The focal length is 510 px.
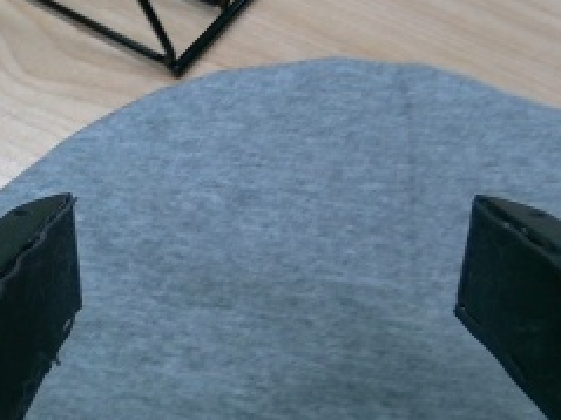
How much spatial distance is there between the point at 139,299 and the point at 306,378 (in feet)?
0.150

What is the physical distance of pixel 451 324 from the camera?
134mm

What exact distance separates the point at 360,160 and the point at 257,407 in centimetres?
7.4

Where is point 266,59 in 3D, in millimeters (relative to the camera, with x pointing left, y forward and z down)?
(5, 177, -52)

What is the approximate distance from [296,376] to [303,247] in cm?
3.3

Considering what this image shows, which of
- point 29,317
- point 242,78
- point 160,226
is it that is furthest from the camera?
point 242,78

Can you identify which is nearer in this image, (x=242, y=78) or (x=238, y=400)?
(x=238, y=400)

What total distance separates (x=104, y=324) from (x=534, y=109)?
5.42 inches

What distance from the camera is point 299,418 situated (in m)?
0.121

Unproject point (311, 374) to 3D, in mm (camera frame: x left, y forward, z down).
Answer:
(-7, 125, 39)

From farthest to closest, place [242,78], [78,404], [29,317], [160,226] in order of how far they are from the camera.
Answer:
[242,78] > [160,226] > [78,404] > [29,317]

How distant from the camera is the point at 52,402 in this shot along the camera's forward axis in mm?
116

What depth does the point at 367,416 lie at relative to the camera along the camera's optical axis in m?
0.123

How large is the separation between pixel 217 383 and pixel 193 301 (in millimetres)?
21

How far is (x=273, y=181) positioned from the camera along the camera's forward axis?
0.148 m

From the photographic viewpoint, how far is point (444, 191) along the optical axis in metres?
0.149

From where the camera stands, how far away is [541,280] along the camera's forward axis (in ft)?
0.255

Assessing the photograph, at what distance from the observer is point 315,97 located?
0.528ft

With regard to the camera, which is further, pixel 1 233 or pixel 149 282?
pixel 149 282

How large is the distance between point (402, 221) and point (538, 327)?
6.8 cm

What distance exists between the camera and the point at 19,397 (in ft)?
0.223

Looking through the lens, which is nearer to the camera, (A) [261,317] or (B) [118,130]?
(A) [261,317]

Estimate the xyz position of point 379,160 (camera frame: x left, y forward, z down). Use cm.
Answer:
(-2.8, 15.2, -1.5)
